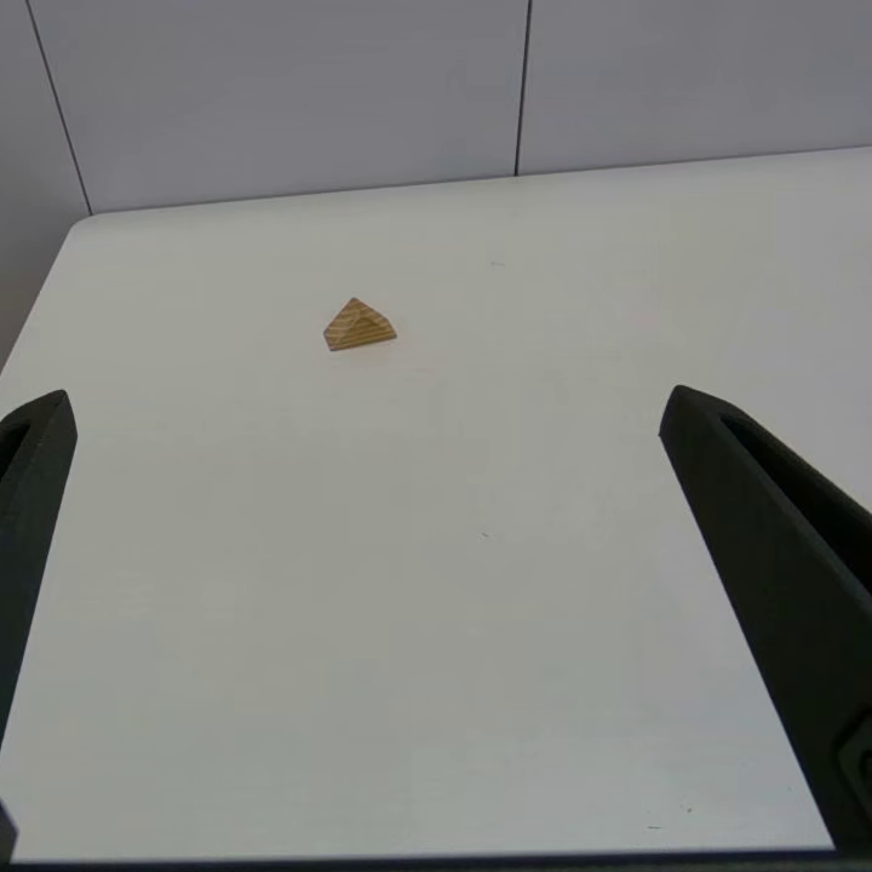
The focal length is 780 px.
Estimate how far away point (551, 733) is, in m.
0.330
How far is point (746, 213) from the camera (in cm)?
63.9
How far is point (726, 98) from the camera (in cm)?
66.7
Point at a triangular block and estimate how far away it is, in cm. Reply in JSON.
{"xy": [362, 328], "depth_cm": 54.4}
